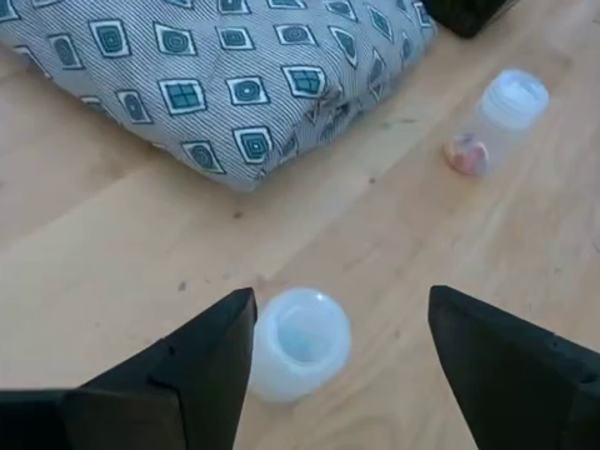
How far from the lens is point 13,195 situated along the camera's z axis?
0.631 feet

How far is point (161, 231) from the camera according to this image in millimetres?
201

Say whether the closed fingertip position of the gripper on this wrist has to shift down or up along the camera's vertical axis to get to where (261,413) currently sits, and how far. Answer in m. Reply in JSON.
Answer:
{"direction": "down", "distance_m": 0.060}

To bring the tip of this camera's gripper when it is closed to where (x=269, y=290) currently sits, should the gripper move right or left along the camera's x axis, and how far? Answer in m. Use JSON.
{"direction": "left", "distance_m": 0.027}

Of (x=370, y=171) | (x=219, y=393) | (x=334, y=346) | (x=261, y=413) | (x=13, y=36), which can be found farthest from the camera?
(x=370, y=171)

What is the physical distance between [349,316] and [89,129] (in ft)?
0.559

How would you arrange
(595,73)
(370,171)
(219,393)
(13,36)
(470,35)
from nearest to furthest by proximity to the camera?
(219,393) → (13,36) → (370,171) → (470,35) → (595,73)

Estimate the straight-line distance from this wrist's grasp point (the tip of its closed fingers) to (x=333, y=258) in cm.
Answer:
10.7

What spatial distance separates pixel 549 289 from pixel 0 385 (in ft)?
0.918

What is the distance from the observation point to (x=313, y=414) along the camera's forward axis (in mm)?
176

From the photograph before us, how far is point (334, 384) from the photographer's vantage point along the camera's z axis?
18.4 cm

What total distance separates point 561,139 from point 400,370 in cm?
24.2

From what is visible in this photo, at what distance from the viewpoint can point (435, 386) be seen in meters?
0.195

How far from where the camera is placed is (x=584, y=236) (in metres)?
0.268

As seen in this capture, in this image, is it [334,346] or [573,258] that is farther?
[573,258]

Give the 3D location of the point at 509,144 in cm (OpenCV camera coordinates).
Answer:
(12.6, -4.8, 24.1)

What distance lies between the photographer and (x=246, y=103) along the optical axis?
0.586 ft

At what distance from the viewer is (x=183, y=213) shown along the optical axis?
0.685ft

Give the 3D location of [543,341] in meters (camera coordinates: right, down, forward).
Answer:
(0.044, 0.021, 0.071)

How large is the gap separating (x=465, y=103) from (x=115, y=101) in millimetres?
247

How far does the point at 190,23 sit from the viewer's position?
0.190m

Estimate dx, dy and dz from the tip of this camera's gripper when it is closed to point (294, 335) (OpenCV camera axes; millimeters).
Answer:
(-14, 17, 28)

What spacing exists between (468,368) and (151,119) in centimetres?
16.1

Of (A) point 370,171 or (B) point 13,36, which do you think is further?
(A) point 370,171

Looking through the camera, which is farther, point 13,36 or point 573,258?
point 573,258

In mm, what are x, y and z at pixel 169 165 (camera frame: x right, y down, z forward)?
(-71, -32, 221)

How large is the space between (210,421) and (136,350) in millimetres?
115
